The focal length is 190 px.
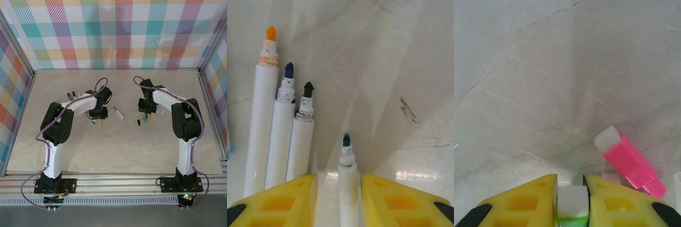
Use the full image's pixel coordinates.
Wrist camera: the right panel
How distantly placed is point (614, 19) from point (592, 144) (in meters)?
0.058

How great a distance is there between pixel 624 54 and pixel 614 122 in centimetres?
3.2

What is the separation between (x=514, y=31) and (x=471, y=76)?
33 mm

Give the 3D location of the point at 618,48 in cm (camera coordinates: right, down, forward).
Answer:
(2.2, -2.8, 8.1)

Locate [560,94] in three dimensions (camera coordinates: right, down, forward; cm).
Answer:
(-0.3, -0.9, 9.0)

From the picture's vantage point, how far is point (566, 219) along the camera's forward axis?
6.7 centimetres

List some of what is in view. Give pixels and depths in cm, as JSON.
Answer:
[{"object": "green eraser", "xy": [571, 204], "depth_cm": 6.8}, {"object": "pink pen cap", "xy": [629, 163], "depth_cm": 8.4}]

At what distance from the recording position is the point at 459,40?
0.090 metres

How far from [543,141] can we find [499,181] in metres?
0.040

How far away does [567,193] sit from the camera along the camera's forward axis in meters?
0.071

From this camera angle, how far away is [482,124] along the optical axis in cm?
10.2

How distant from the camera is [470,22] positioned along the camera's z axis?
8.7 cm

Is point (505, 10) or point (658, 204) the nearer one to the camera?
point (658, 204)

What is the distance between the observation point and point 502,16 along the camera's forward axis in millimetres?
84

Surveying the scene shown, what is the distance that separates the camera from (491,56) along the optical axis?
0.297 feet

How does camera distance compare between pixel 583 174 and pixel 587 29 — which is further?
pixel 583 174

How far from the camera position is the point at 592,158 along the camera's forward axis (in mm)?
97

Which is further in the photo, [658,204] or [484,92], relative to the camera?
[484,92]
